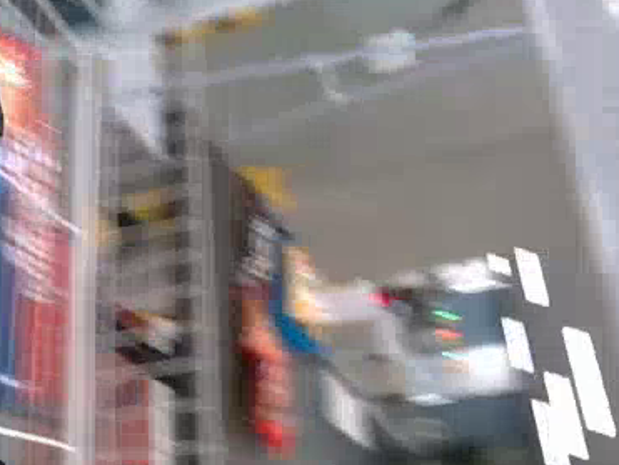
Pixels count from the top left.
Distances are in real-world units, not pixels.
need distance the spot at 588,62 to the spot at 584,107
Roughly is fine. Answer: It comes to 0.03 metres.
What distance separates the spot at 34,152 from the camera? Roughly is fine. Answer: Depth: 0.47 metres.
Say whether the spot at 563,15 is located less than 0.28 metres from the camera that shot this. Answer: No
